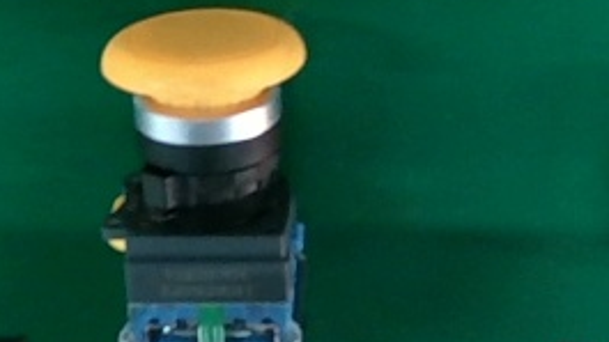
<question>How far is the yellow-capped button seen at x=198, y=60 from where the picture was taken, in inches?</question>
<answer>6.6 inches, roughly.</answer>
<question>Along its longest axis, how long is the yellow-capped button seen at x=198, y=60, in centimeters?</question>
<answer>I'd say 3.9 centimeters.</answer>
